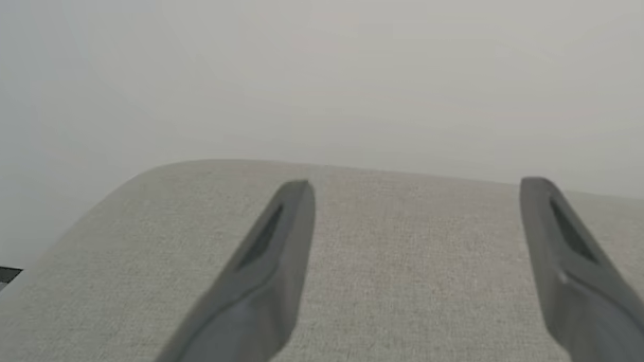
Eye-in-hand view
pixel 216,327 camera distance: 7.7 centimetres
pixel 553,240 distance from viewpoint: 8.0 centimetres
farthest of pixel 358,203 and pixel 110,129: Pixel 110,129
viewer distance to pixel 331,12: 59.8 centimetres
